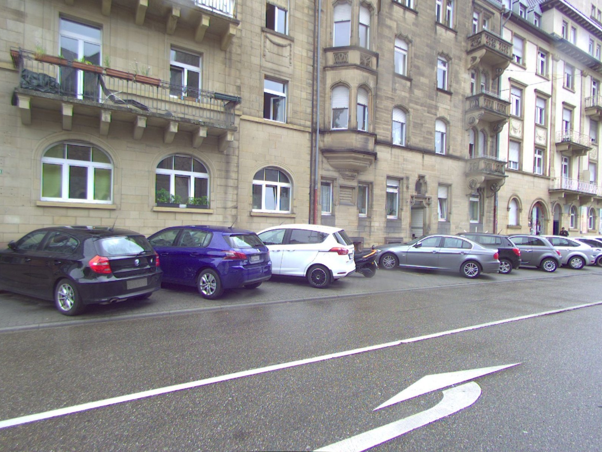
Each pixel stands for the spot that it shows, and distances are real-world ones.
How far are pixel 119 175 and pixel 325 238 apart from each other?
7.23m

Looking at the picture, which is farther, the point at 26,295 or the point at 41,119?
the point at 41,119

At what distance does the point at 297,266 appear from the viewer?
980cm

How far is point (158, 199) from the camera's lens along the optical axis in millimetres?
12621

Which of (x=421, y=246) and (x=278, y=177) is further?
(x=278, y=177)

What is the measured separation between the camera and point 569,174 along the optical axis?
104 feet

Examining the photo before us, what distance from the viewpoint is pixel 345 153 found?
1680 cm

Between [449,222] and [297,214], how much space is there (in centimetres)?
1091

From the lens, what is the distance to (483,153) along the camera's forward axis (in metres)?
24.6

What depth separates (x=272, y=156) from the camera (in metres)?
15.7

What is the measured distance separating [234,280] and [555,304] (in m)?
6.94

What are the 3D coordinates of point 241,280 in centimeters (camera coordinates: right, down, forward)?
(-124, 108, 765)

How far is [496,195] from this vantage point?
25447 mm

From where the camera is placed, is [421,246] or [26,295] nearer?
[26,295]

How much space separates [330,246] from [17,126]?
9.53 m

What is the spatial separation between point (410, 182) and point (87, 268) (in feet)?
57.9

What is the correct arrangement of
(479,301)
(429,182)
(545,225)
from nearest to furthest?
(479,301) < (429,182) < (545,225)

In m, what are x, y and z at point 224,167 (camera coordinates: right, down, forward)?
(-2.92, -2.15, 14.02)

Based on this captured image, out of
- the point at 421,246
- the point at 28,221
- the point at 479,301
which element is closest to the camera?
the point at 479,301

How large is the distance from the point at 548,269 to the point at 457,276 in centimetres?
628

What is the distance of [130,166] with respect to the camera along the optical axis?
12142 millimetres

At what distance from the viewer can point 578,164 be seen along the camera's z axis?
32.7 meters

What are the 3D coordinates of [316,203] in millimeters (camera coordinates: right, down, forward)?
(686, -999, 16933)
